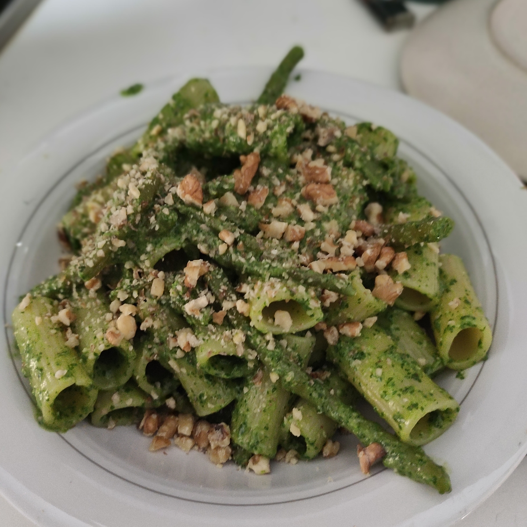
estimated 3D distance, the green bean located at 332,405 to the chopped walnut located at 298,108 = 0.119 m
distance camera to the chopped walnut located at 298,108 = 0.296 m
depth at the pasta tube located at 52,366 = 0.244 m
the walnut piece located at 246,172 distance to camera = 0.274 m
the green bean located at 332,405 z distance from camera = 0.245 m
